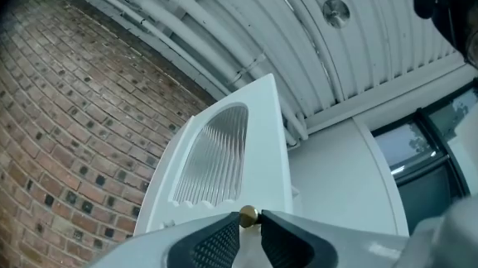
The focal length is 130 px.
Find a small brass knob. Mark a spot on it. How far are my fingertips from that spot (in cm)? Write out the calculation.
Where the fingertips would meet: pixel (261, 207), depth ≈ 11.0 cm
Small brass knob: pixel (247, 217), depth ≈ 9.3 cm
Ahead = object depth - fingertip depth = 9.3 - 11.0 = -1.7 cm
Right of the fingertips ≈ -1.3 cm
Down from the fingertips ≈ 0.2 cm
Distance = sqrt(ahead^2 + right^2 + down^2) = sqrt((-1.7)^2 + (-1.3)^2 + 0.2^2) = 2.1 cm
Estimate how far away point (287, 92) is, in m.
1.353
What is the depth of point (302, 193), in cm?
130.1
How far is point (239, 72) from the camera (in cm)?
86.9
